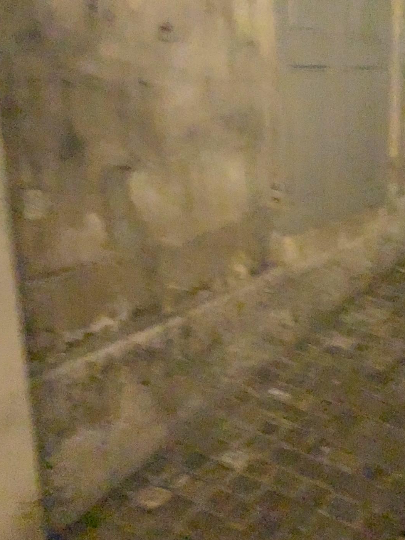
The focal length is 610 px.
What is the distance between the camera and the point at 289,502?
6.72 ft

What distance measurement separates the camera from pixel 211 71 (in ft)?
7.89

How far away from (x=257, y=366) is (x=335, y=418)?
0.49m

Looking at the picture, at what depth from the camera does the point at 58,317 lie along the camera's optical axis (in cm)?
200

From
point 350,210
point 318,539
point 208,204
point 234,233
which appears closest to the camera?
point 318,539

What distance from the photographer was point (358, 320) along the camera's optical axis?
124 inches

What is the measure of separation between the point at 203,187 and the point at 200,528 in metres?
1.24

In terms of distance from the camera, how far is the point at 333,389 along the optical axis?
2620mm

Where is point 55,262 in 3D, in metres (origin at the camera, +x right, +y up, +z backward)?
(-0.47, 0.02, -1.95)

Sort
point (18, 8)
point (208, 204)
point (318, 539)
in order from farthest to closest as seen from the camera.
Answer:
point (208, 204) → point (318, 539) → point (18, 8)

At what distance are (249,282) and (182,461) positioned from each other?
0.88m

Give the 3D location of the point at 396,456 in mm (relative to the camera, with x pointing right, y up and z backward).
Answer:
(691, -659, -2227)

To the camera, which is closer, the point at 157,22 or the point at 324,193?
the point at 157,22

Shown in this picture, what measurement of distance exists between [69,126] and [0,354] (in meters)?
0.73

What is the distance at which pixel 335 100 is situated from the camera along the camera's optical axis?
3.21 metres

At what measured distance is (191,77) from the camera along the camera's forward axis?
7.61 feet

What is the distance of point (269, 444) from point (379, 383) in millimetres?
607

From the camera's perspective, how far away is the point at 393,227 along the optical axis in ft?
13.0

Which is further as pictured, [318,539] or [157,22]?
[157,22]

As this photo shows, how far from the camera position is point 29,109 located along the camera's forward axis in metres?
1.80

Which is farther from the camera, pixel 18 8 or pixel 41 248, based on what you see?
pixel 41 248

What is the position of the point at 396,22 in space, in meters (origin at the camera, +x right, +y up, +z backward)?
(1.20, 1.53, -3.68)

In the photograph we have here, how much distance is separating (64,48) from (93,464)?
4.58ft
